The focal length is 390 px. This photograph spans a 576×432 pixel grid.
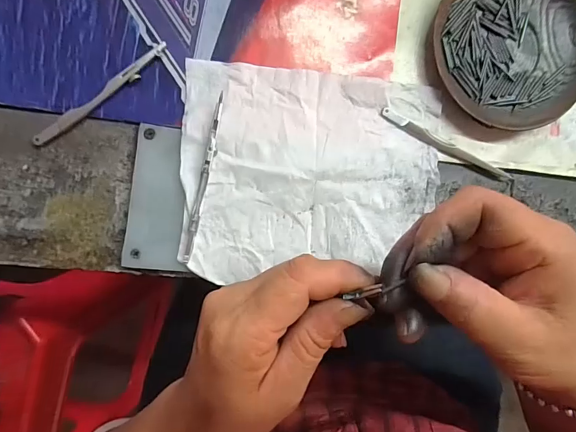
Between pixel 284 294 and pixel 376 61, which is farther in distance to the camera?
pixel 376 61

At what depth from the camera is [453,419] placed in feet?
1.119

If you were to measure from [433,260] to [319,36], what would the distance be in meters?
0.186

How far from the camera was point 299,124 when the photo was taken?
264 mm

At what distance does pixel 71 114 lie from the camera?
26.2 centimetres

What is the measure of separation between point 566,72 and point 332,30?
174mm

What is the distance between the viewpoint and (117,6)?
0.869 feet

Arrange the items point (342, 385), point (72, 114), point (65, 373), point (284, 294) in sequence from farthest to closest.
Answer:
1. point (65, 373)
2. point (342, 385)
3. point (72, 114)
4. point (284, 294)

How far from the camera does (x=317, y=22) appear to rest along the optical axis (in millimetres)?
267

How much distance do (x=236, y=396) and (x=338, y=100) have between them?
196 millimetres

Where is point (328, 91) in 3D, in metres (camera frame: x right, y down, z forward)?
(0.030, -0.086, 0.267)

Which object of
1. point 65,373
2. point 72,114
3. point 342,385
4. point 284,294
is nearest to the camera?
point 284,294

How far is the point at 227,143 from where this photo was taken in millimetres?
261

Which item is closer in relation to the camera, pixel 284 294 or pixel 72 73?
pixel 284 294

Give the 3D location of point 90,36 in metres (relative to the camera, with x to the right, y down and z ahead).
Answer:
(-0.125, -0.115, 0.265)

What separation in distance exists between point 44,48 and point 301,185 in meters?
0.184

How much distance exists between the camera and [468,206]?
0.498 ft

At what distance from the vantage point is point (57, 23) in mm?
264

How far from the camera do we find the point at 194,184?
0.259 metres

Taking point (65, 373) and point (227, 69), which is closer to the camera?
point (227, 69)

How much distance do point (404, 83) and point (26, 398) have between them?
505 mm

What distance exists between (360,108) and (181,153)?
0.125 m

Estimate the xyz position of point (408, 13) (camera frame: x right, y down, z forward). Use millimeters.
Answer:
(87, -144, 269)
